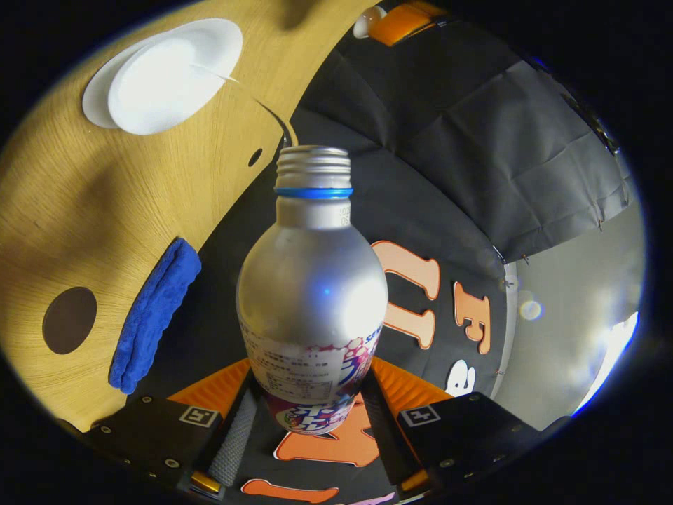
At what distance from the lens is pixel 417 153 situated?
69.6 centimetres

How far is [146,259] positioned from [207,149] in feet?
0.61

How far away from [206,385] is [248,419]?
0.03 metres

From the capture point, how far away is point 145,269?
0.23 metres

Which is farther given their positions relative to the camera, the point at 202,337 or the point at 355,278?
the point at 202,337

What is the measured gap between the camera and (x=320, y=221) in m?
0.08

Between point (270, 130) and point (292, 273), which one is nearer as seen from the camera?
point (292, 273)

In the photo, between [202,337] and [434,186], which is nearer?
[202,337]

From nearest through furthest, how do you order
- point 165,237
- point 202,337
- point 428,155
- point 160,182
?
point 160,182 → point 165,237 → point 202,337 → point 428,155

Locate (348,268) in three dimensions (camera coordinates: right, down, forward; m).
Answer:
(0.004, 0.006, 0.078)

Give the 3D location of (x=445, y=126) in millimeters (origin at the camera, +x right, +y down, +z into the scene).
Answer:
(439, -546, 666)

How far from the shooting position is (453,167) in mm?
721

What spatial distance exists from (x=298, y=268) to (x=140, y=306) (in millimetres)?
314

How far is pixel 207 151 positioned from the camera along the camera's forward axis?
0.779 feet

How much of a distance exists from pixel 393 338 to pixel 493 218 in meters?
0.83

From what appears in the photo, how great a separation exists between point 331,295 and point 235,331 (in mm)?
407

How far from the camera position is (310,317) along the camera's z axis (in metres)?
0.07

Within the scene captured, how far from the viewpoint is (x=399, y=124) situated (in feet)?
2.12

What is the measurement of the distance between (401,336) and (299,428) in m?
0.46

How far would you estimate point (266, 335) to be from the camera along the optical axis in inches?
2.92

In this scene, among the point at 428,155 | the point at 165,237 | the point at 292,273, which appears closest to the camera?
the point at 292,273

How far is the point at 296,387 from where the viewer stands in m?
0.08

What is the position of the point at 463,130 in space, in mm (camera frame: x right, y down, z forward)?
(506, -530, 642)
